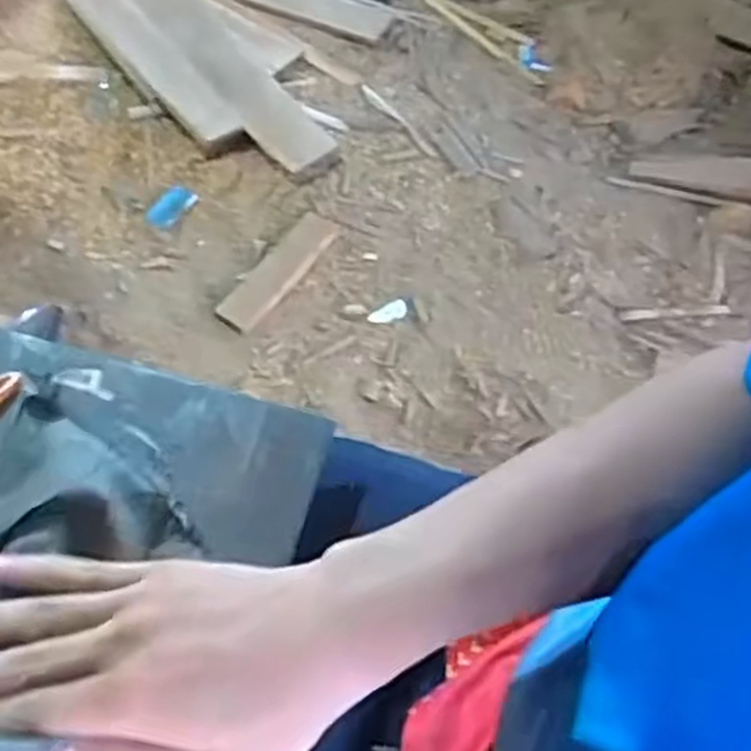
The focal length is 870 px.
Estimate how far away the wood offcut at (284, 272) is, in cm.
163.1
